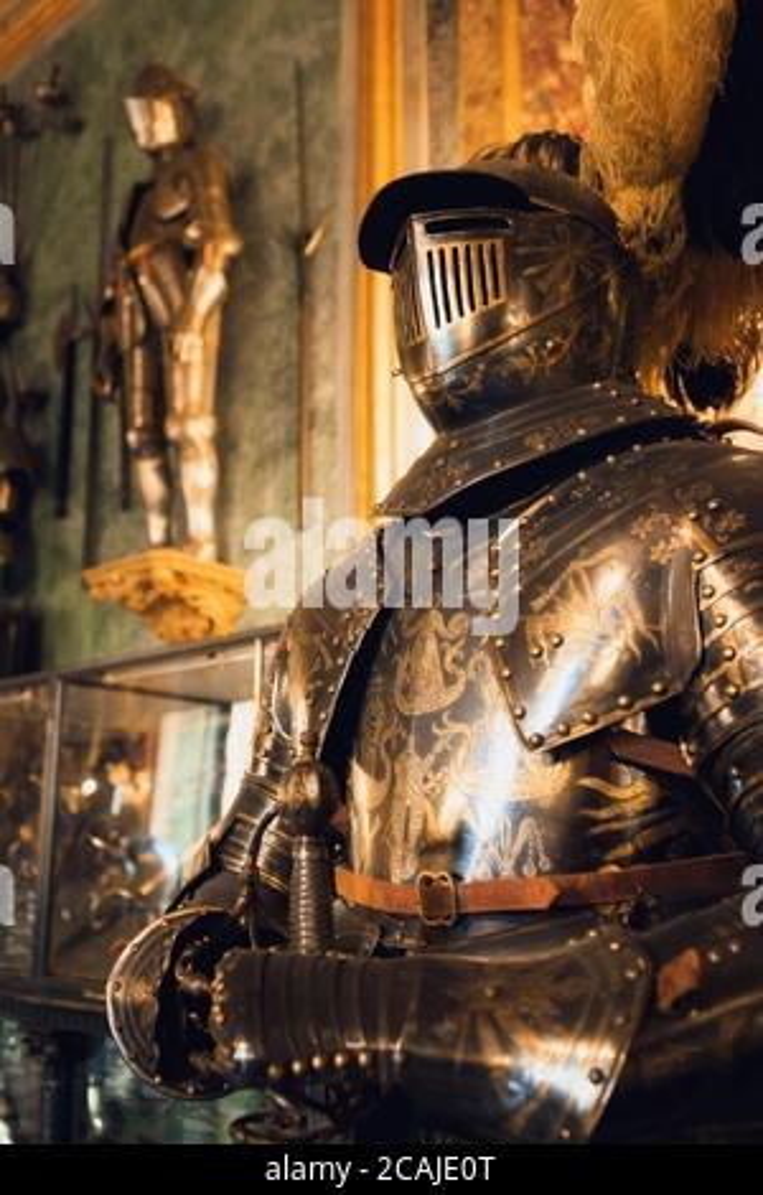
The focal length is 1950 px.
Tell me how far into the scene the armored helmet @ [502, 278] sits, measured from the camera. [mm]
2550

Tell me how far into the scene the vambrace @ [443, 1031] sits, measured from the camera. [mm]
1998

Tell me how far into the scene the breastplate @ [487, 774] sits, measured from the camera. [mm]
2339

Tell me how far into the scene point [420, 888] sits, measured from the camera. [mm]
2324

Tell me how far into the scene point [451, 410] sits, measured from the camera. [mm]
2589

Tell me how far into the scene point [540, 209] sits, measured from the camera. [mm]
2583

